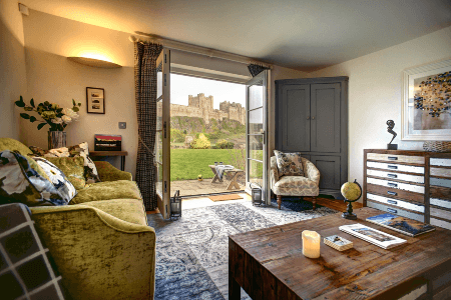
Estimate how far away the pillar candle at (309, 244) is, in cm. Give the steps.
Edge pixels: (310, 230), (310, 258)
True size ≈ 14.0 cm
Size in the image = 258 - 230 = 28 px
Focal length ≈ 210 px
Depth = focal length × true size / size in the image = 210 × 14.0 / 28 = 105.0 cm
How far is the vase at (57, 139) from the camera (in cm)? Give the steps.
Edge pixels: (56, 130), (56, 148)
True size ≈ 20.5 cm
Size in the image = 148 - 130 = 18 px
Depth = focal length × true size / size in the image = 210 × 20.5 / 18 = 239.2 cm
